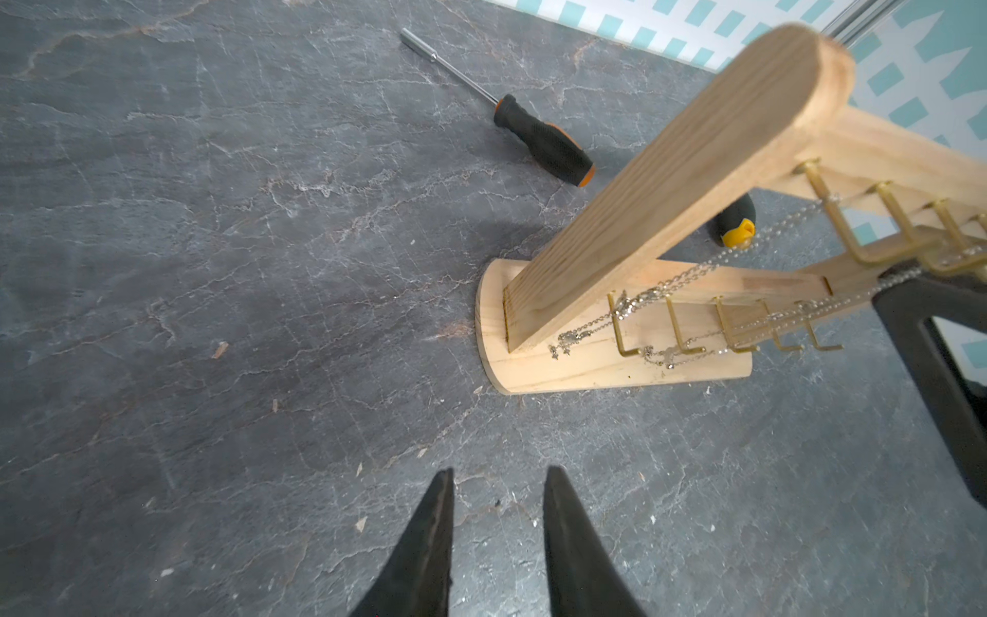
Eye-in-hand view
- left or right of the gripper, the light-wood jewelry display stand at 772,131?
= right
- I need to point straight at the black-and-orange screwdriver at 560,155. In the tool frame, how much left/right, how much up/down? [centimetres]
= right: 5.2, up: 5.8
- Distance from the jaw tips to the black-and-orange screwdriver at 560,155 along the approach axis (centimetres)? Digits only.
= 24.4
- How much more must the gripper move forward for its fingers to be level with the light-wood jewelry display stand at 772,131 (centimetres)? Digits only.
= 2.5
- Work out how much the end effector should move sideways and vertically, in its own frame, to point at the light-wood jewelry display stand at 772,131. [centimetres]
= right: 6.3, up: 8.4
